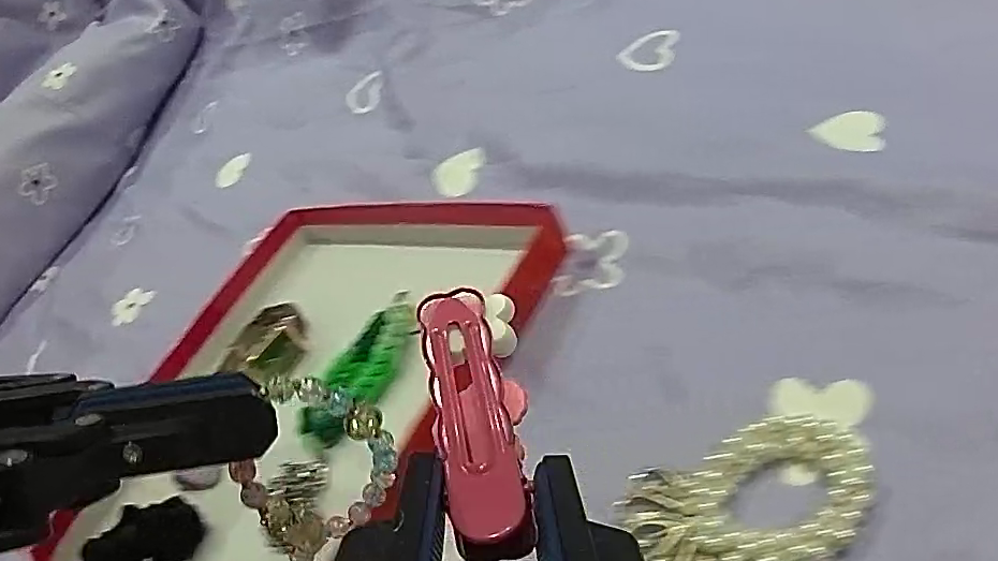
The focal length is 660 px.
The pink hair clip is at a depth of 11 cm.
